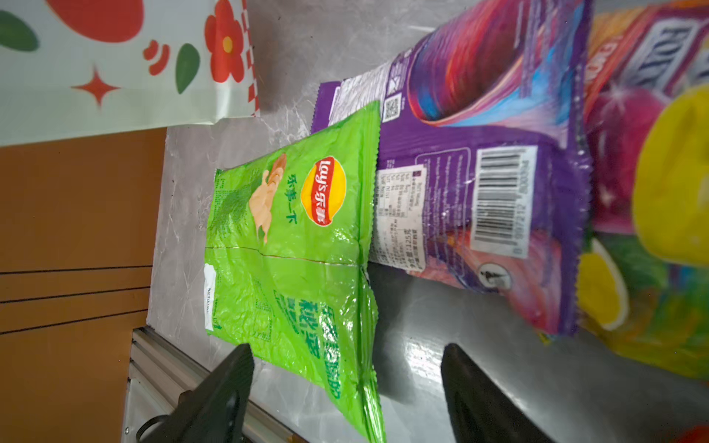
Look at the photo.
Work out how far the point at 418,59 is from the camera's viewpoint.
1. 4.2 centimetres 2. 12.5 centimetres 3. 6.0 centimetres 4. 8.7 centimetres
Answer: 2.
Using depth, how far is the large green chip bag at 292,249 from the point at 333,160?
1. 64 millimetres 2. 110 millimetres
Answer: 1.
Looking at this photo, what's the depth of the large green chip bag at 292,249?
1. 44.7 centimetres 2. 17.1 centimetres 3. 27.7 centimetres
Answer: 2.
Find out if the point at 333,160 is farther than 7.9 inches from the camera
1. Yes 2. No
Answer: 2.
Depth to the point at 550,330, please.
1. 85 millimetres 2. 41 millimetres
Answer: 1.
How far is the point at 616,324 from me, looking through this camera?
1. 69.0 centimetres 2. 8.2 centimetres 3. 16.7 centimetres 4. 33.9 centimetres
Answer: 2.
